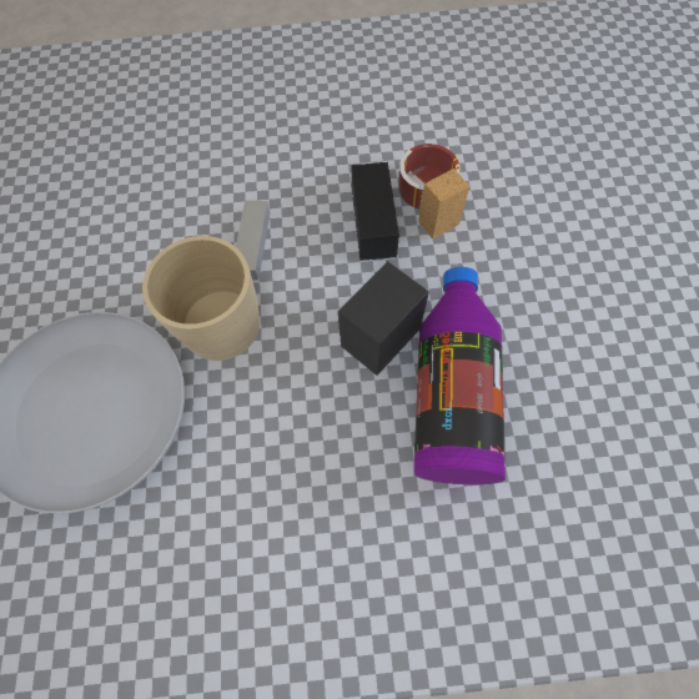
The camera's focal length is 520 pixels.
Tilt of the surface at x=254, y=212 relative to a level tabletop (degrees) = 0
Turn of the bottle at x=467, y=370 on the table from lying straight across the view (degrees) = 85
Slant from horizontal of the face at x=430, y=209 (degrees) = 90
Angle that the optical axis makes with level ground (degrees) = 67
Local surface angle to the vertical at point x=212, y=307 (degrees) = 90
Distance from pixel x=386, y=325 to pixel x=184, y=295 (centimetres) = 19.1
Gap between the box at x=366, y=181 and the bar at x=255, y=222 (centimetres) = 8.5
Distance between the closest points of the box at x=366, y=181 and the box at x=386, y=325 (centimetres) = 4.7
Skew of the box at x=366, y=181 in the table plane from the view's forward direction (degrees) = 2
